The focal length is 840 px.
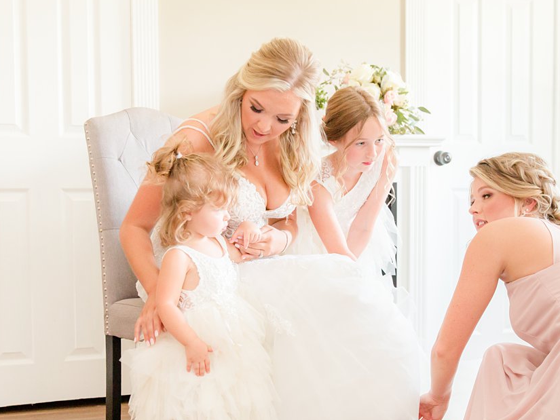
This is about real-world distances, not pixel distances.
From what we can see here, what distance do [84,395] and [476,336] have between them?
176 centimetres

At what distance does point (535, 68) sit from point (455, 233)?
0.92 meters

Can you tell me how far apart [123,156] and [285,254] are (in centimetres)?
67

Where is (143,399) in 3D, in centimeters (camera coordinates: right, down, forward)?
(-34, 47, 208)

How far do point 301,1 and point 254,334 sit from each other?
196 centimetres

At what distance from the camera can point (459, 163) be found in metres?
3.87

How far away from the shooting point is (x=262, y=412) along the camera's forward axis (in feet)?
6.53

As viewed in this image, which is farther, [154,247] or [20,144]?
[20,144]

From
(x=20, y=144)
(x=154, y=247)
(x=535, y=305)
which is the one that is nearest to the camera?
(x=535, y=305)

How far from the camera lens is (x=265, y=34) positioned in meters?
3.56

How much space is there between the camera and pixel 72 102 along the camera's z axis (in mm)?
3312

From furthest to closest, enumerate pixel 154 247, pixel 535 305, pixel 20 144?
1. pixel 20 144
2. pixel 154 247
3. pixel 535 305

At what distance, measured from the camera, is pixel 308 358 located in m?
2.04

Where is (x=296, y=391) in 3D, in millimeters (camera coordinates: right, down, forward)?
(41, 441, 2022)

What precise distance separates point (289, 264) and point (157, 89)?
4.73 feet

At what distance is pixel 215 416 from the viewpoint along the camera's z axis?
1.97 m

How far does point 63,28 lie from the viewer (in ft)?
10.8

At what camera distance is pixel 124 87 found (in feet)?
11.1

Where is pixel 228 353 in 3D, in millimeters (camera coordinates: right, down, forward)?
(-124, 347, 2024)

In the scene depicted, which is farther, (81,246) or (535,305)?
(81,246)

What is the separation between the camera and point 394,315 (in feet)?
7.14

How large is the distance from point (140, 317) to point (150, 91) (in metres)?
1.45
